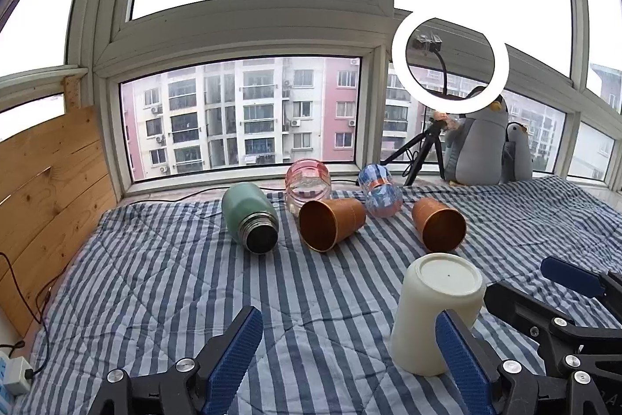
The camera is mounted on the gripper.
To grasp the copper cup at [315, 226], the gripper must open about 6.8 cm.
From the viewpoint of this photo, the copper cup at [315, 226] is 40.1 cm away.
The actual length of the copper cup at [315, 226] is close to 9.7 cm.
